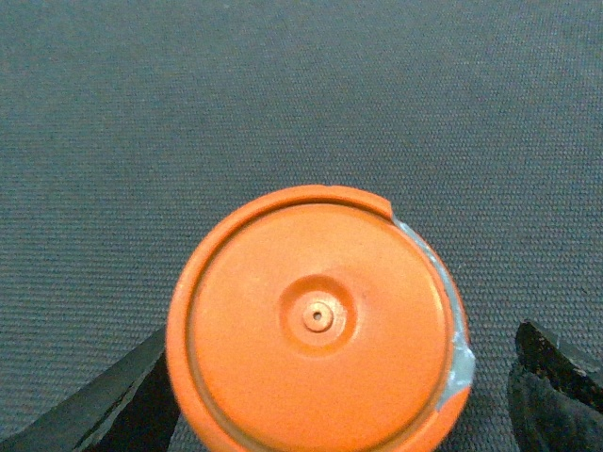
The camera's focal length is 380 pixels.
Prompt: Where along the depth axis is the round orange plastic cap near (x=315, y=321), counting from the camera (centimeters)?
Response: Looks like 6.7cm.

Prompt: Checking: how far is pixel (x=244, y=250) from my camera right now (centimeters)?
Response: Looks like 7.2cm.

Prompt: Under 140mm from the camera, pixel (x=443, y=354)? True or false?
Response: true

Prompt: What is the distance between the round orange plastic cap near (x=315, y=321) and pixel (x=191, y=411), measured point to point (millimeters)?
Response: 26mm or so.

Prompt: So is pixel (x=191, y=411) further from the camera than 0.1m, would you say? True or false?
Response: false

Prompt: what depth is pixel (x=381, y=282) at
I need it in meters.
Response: 0.069m, roughly.

